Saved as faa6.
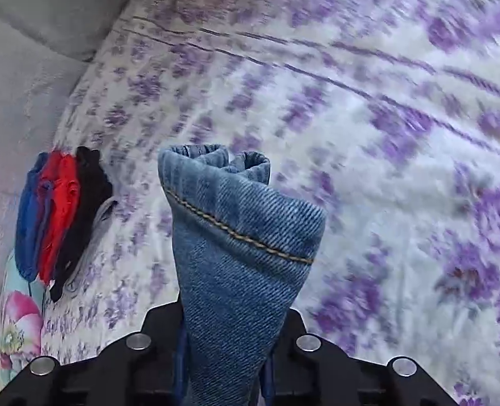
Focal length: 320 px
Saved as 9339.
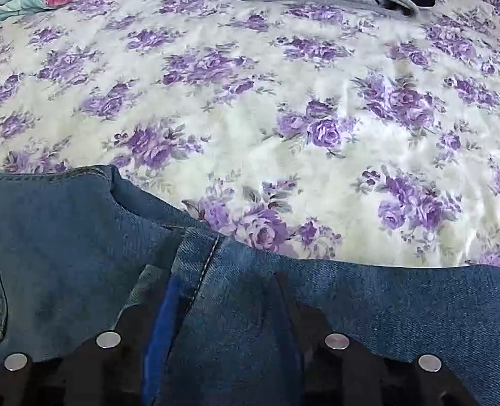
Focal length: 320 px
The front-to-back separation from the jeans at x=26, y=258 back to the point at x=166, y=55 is 13cm.
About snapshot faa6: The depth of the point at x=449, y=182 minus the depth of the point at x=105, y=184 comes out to -39cm.
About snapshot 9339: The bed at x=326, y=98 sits 21cm from the camera.
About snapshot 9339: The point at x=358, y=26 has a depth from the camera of 28cm.
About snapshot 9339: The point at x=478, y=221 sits 16cm from the camera.
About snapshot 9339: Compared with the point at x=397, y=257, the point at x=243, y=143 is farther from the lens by 4cm.
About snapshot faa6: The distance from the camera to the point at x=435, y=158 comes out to 14cm.
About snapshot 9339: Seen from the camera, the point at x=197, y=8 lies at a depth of 32cm.
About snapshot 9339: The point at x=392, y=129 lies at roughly 20cm from the camera.
